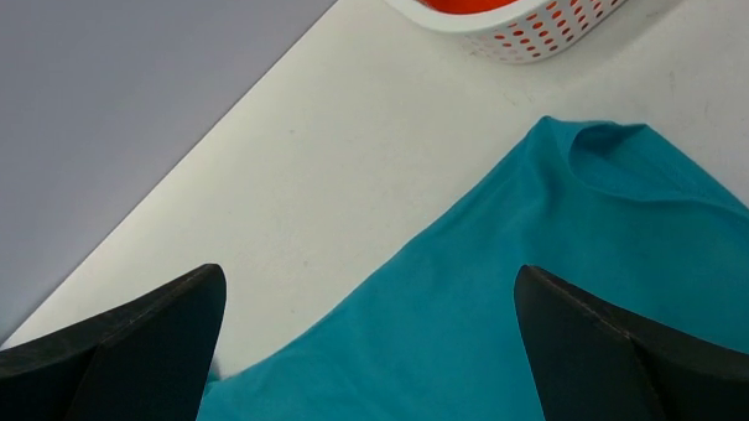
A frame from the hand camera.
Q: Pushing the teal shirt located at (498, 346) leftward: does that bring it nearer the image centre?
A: Yes
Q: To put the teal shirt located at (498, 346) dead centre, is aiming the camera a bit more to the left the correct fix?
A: No
